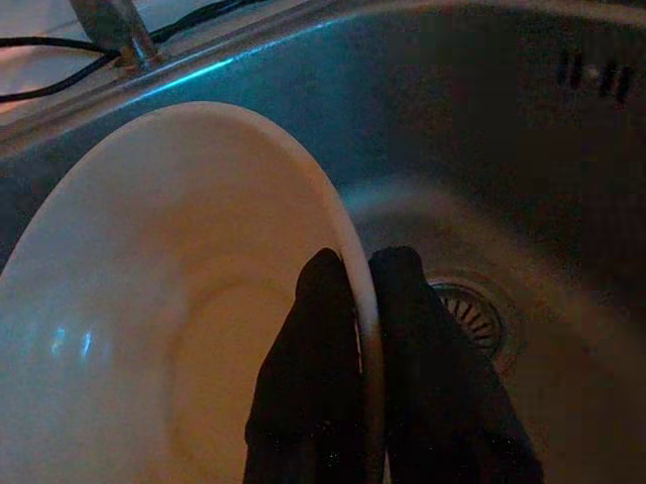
From the viewpoint of this photo, the spot at [377, 415] is 7 cm away.
By my estimate, the drain at [469, 314] is 33 cm from the camera.
The distance of the drain at [469, 314] from the white bowl at [183, 304] is about 24 cm.
Out of the spot at [74, 71] and the white bowl at [183, 304], closest to the camera is the white bowl at [183, 304].
